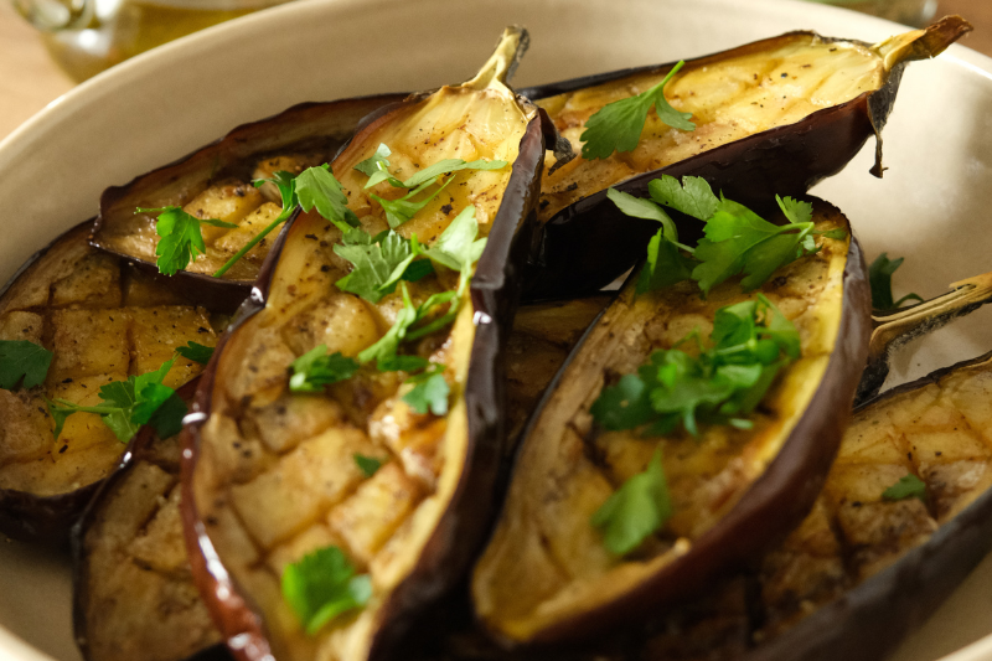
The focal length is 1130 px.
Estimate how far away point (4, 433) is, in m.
0.279
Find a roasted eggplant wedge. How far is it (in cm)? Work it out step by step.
Position in the image: (702, 473)
Endpoints: (486, 625), (866, 279)
Apparent size = sqrt((866 - 486)**2 + (625 - 279)**2) = 514 px
Physical size ~ 10.7 cm
Distance from the camera = focal length * physical size / apparent size = 1130 * 10.7 / 514 = 23.5 cm
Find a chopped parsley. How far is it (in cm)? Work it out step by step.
Position in the image: (719, 239)
Endpoints: (610, 197), (843, 237)
Apparent size = sqrt((843 - 610)**2 + (237 - 197)**2) = 236 px
Physical size ~ 5.7 cm
Distance from the camera = focal length * physical size / apparent size = 1130 * 5.7 / 236 = 27.3 cm
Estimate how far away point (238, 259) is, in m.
0.306
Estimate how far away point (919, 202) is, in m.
0.353
